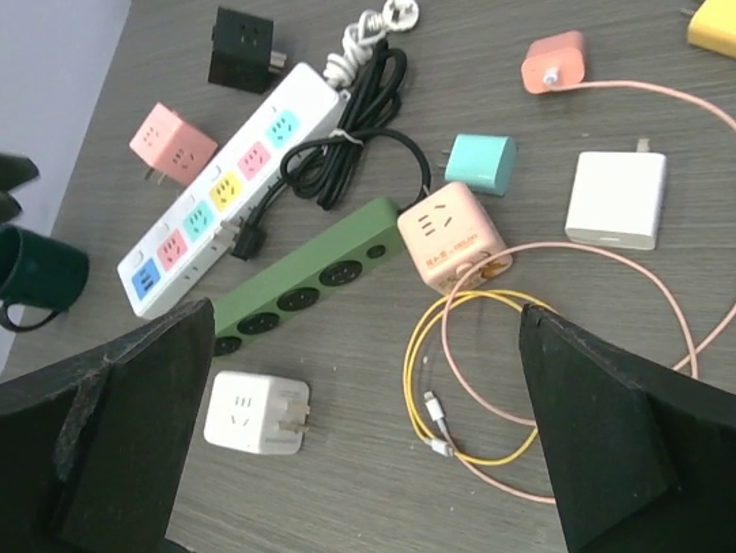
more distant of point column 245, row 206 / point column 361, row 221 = point column 245, row 206
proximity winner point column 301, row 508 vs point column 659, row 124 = point column 659, row 124
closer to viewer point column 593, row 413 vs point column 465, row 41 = point column 593, row 413
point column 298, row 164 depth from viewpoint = 20.2 inches
